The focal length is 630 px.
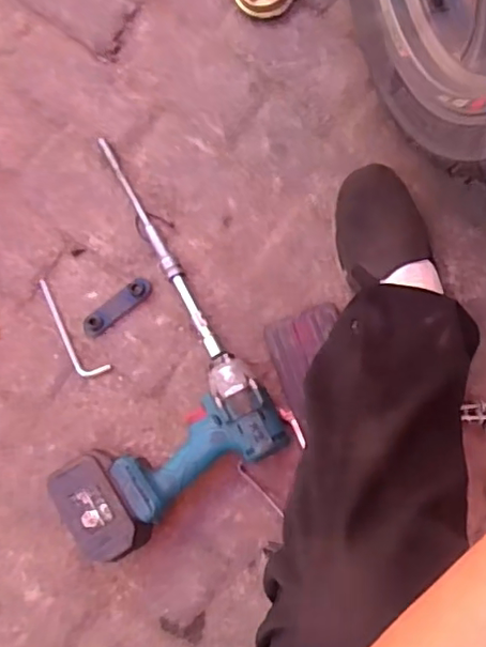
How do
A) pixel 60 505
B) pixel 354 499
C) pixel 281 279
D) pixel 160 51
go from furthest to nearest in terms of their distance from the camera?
pixel 160 51 → pixel 281 279 → pixel 60 505 → pixel 354 499

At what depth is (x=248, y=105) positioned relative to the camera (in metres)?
0.835

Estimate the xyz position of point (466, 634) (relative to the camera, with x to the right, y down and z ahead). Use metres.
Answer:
(0.082, 0.114, 0.212)

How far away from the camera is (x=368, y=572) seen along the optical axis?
0.280 meters

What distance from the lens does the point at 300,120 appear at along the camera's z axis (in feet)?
2.680

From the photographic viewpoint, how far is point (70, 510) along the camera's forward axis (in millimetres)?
705

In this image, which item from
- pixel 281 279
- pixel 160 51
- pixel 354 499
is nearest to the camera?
pixel 354 499

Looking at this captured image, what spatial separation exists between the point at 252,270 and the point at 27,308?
29.0 cm

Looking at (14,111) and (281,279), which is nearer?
(281,279)

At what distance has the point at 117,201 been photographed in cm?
83.2

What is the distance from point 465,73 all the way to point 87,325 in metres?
0.514

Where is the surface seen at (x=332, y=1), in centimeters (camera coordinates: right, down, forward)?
(11.7, -39.9, 83.4)

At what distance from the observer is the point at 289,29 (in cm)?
83.8

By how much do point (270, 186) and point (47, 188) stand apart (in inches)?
11.16

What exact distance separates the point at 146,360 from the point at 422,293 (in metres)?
0.359

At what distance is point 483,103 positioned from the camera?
22.63 inches

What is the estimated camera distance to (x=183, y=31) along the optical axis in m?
0.868

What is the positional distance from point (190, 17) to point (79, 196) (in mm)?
268

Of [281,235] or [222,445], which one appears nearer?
[222,445]

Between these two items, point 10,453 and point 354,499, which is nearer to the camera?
point 354,499

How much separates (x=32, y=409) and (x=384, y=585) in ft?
2.078

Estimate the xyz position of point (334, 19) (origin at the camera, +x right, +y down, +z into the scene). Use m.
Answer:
(0.119, -0.374, 0.826)

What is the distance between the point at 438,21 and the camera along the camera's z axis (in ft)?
2.266
